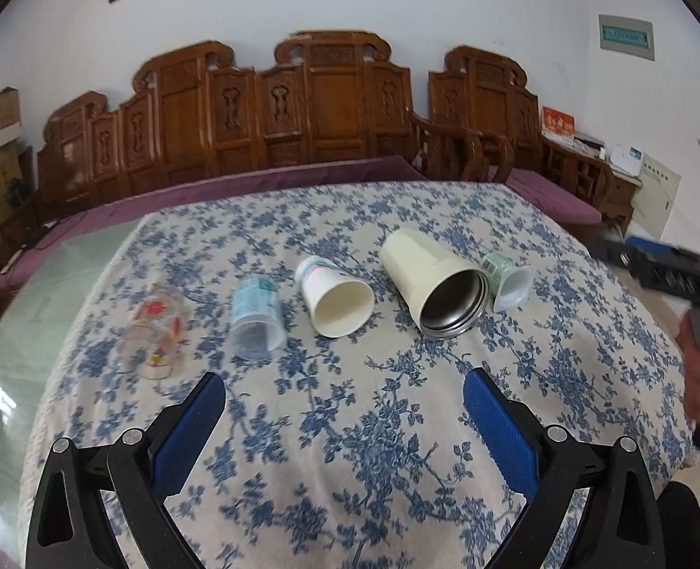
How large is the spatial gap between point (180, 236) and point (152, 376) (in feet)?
1.09

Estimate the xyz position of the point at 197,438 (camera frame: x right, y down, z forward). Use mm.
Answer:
(-52, 53, 82)

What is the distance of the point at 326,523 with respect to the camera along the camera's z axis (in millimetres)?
170

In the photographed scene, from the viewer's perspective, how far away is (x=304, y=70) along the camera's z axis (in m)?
1.04

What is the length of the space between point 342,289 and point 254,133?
3.730 feet

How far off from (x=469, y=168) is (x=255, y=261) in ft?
2.32

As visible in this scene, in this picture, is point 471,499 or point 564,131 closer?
point 471,499

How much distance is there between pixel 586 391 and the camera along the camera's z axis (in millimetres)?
244

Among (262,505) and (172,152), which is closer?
(262,505)

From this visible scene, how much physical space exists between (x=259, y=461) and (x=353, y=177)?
3.269ft

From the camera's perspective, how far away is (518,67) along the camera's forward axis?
1086 millimetres

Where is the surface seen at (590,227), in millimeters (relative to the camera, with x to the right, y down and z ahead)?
(1014, -244, 928)

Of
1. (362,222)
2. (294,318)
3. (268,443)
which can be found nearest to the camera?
(268,443)

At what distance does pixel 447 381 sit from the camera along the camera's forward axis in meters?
0.27

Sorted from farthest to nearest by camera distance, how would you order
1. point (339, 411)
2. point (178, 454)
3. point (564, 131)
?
point (564, 131) > point (339, 411) > point (178, 454)

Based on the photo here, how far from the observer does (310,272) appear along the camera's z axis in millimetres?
325

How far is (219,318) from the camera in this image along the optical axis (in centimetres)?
34.1

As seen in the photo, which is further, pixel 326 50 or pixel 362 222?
pixel 326 50

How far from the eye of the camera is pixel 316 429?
235mm

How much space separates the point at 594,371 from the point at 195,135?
1.50 m

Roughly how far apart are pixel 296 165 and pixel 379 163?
1.168ft

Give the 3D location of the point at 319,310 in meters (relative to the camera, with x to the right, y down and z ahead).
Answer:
(-0.031, 0.026, 0.292)

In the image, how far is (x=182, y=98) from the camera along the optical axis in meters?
0.98
